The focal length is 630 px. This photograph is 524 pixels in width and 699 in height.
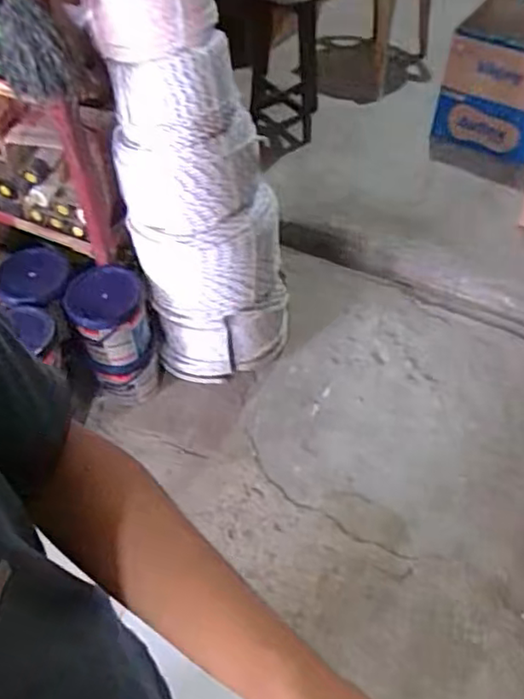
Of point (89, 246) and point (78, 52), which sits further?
point (89, 246)

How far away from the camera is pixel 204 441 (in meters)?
1.652

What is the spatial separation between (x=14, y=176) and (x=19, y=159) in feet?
0.159

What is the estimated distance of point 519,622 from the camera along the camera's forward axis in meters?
1.384

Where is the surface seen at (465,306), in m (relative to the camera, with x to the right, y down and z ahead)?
(0.629, -0.131, 1.961)

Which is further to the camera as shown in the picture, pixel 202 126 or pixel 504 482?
pixel 504 482

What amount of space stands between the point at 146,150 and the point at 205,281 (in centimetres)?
32.3

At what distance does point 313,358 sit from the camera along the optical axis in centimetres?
185.3

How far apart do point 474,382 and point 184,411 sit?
81.7 centimetres

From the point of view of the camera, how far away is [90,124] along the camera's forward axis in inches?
55.89

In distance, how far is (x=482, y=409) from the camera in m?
1.758

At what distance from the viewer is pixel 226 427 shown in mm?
1688

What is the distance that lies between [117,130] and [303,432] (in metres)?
0.876

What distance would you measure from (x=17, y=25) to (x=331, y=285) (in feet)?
3.772

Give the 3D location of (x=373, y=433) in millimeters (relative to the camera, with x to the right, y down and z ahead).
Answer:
(305, 230, 1732)

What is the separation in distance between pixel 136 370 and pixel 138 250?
1.048 feet

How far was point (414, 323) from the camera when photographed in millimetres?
1926

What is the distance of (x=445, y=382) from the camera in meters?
1.799

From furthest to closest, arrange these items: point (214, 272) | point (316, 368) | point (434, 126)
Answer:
point (434, 126) > point (316, 368) > point (214, 272)

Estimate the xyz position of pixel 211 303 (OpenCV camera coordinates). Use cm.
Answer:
(-12.3, -11.3, 155.9)

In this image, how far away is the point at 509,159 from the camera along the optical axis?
2.319 meters

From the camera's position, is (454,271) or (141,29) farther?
(454,271)

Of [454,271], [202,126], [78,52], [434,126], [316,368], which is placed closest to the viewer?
[78,52]
